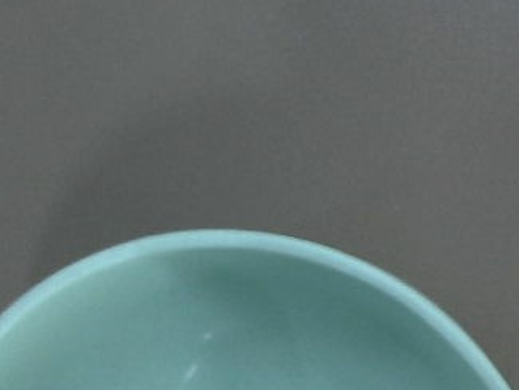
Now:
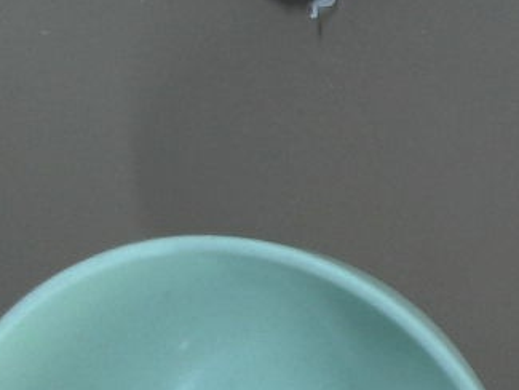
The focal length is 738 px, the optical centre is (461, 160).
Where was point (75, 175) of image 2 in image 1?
out of view
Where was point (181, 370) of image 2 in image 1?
out of view
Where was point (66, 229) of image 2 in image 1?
out of view
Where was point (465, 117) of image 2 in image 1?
[207, 18]
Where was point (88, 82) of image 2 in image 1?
out of view
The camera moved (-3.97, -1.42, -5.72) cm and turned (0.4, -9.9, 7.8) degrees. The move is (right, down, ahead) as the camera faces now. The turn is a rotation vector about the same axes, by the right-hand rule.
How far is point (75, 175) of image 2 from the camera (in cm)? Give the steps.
Same point in image 1: out of view, so can't triangulate
Depth by eye: about 30.0 cm
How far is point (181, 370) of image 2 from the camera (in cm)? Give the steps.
Same point in image 1: out of view, so can't triangulate
Depth by eye: about 19.7 cm
